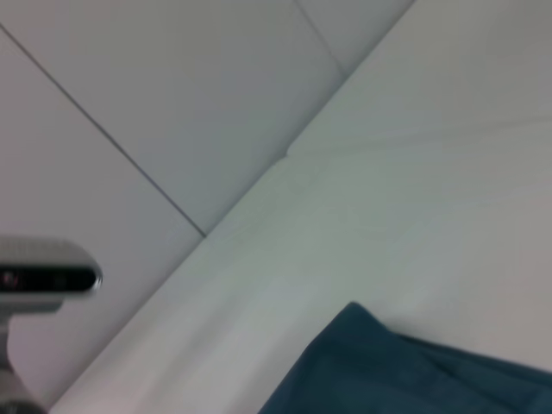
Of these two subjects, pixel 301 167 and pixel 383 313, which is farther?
pixel 301 167

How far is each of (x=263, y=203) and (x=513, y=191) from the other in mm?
405

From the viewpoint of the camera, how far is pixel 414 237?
1.444 feet

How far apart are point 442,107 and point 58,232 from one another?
0.52 m

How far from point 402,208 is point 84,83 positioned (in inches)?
18.85

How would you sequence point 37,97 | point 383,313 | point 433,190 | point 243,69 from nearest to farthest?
1. point 383,313
2. point 433,190
3. point 37,97
4. point 243,69

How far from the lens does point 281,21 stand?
2.851 ft

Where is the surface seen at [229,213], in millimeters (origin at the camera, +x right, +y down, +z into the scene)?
(-81, 6, 827)

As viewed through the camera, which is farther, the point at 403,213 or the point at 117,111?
the point at 117,111

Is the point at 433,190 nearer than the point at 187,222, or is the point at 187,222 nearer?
the point at 433,190

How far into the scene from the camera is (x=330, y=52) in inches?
36.47

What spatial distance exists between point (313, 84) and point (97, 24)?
1.189ft

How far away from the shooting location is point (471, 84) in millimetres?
584

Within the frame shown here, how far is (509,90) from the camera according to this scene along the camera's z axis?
1.699ft

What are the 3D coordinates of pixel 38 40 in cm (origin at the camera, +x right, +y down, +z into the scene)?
(-31.6, -22.2, 68.8)

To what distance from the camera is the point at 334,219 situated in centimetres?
56.5

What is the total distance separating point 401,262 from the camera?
0.43 meters

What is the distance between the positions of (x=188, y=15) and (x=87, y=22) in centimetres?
14.7

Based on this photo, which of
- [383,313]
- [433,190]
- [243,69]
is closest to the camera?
[383,313]

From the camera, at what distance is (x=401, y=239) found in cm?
45.1

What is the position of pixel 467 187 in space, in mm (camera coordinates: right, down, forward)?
(158, -19, 443)

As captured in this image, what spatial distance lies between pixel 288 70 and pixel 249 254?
37.6 centimetres

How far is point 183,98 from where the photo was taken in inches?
31.21
